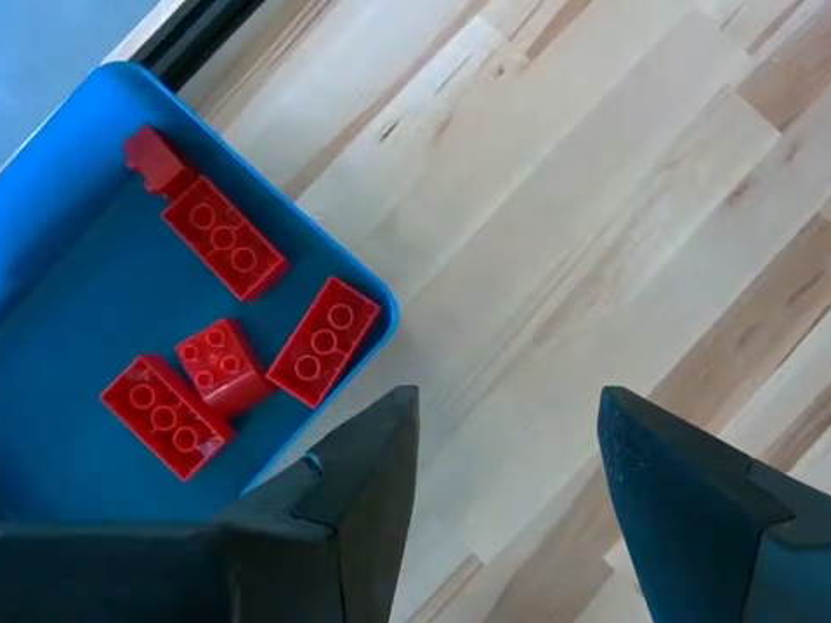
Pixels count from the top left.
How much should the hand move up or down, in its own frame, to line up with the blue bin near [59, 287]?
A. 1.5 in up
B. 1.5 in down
B.

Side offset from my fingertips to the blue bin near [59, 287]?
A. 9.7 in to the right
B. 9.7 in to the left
B.

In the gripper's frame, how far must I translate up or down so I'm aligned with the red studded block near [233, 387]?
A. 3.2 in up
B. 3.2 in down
B.

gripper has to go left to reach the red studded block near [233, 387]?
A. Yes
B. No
A.

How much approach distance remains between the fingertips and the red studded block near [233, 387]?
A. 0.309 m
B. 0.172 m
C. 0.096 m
B.

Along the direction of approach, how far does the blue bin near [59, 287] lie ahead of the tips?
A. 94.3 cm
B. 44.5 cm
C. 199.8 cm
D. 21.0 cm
D.

